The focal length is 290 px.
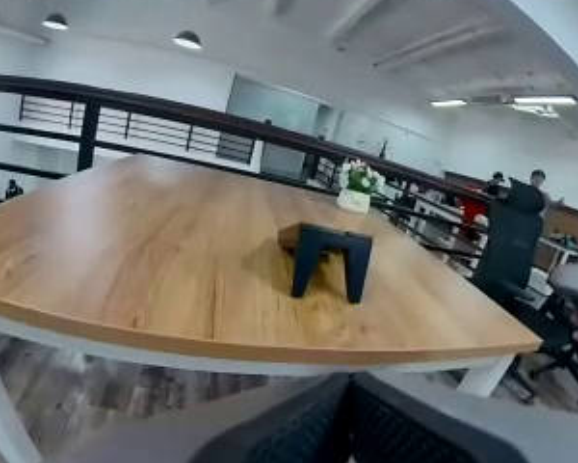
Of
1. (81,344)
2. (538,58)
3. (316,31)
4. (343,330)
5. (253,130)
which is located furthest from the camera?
(316,31)

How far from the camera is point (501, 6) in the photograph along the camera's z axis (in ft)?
3.838

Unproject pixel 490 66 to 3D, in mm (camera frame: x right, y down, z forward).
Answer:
(3121, -2660, 3542)

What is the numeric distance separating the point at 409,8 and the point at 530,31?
2733 millimetres

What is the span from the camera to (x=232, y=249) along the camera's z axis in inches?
20.05

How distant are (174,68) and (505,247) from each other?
5793mm

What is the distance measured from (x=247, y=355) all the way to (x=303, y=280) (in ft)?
0.455

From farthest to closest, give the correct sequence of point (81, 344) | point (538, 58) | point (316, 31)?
point (316, 31), point (538, 58), point (81, 344)

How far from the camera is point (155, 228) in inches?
20.14

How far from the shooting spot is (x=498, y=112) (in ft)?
14.387

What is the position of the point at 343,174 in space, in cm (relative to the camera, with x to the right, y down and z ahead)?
(19.4, -20.5, 101.6)

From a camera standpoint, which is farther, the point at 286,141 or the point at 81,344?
the point at 286,141

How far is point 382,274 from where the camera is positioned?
22.38 inches

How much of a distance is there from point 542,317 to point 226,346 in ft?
6.500

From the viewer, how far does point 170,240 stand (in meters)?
0.486

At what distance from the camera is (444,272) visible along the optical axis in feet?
2.196

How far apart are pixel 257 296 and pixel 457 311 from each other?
37.2cm

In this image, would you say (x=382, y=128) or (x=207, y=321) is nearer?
(x=207, y=321)

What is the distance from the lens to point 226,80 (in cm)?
509.2

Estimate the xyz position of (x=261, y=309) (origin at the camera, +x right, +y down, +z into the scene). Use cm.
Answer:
(-3.7, 9.9, 36.8)

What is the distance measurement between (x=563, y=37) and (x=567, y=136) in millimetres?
3513

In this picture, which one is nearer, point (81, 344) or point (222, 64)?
point (81, 344)

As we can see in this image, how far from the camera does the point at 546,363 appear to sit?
163.0cm
